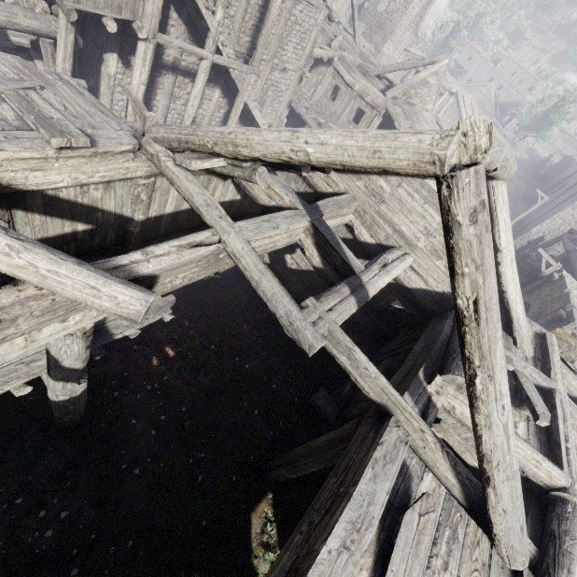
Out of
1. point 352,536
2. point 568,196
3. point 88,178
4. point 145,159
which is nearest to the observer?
point 352,536

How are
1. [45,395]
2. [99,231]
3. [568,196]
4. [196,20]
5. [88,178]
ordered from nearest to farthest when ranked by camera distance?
1. [88,178]
2. [99,231]
3. [45,395]
4. [196,20]
5. [568,196]

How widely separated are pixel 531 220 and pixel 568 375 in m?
34.0

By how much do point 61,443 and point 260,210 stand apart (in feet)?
28.0

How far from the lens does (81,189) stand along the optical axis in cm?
530

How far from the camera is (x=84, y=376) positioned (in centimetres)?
531

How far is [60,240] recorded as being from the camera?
19.4 feet

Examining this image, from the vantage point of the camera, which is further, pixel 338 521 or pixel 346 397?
pixel 346 397

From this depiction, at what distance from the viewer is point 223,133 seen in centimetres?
439

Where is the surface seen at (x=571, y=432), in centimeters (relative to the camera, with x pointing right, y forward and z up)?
(527, 557, -268)

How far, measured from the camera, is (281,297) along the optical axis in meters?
4.73

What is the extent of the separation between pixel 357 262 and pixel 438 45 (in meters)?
70.1

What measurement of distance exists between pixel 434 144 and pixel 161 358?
861 centimetres

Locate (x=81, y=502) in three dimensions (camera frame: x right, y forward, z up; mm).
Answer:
(-4403, 6391, -4566)

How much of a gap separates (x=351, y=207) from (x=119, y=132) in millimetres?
5415

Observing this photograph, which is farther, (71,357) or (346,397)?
(346,397)

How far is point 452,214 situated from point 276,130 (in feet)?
8.00

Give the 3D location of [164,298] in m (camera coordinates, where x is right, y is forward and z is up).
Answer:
(-2.95, 7.14, -0.24)

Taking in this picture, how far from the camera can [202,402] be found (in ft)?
28.4

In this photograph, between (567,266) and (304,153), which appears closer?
(304,153)

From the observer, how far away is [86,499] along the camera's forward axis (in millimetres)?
6422

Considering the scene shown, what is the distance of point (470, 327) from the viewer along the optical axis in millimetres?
3258

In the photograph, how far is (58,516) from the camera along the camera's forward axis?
613cm
